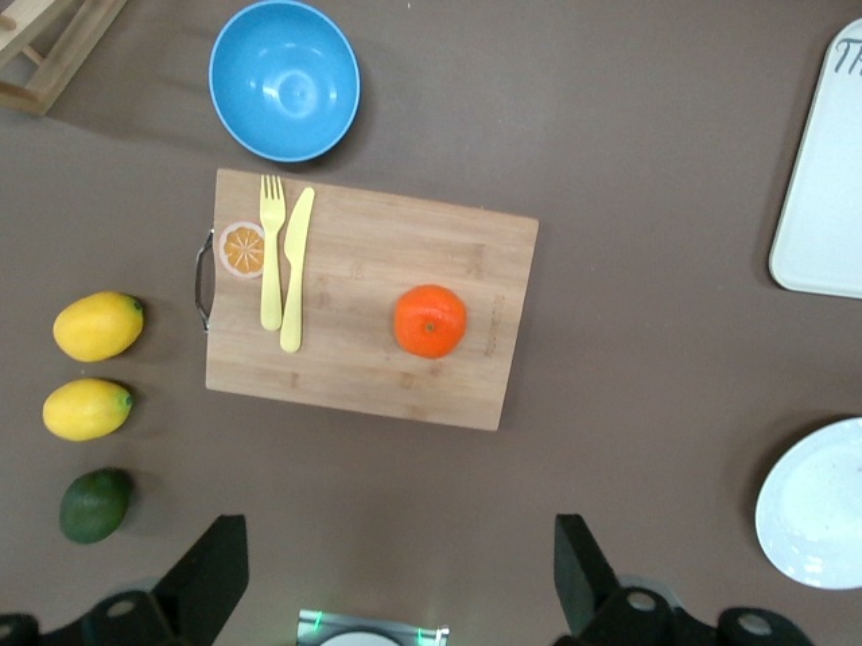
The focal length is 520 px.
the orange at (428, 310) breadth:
7.2 cm
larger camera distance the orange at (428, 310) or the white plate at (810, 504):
the white plate
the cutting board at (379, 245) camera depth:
54.4 cm
